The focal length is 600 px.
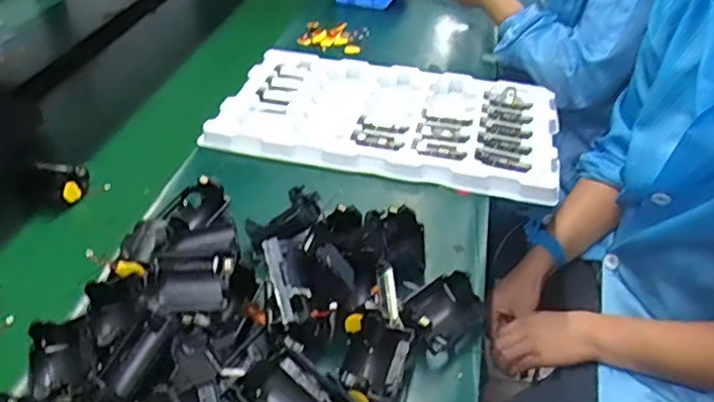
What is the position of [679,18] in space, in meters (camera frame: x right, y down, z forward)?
(0.406, -0.230, 0.757)

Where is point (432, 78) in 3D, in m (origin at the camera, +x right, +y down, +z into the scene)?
(0.111, -0.180, 0.880)

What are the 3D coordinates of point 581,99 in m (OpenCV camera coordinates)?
(0.336, -0.152, 0.900)

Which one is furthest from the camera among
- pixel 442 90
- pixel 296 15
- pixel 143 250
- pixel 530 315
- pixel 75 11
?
pixel 75 11

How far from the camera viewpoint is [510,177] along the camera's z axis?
70.4cm

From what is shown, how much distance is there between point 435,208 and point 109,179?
381 millimetres

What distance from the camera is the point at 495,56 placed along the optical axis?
1.000 m

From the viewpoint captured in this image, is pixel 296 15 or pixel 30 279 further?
pixel 296 15

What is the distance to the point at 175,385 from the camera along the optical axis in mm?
414

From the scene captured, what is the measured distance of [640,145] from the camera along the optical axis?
726 mm

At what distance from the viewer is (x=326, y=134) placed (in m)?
0.761

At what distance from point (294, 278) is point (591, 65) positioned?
1.927 feet

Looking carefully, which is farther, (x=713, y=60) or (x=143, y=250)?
(x=713, y=60)

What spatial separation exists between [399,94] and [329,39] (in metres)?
0.262

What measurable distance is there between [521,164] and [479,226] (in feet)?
0.404

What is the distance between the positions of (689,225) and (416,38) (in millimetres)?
809

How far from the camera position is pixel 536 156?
2.402ft

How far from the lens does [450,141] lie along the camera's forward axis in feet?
2.477

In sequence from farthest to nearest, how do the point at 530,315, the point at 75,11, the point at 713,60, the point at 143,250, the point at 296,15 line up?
the point at 75,11 → the point at 296,15 → the point at 530,315 → the point at 713,60 → the point at 143,250

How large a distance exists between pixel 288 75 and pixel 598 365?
1.865ft

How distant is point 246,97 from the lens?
32.47 inches

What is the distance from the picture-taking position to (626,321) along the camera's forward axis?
2.248ft

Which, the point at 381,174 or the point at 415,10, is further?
the point at 415,10
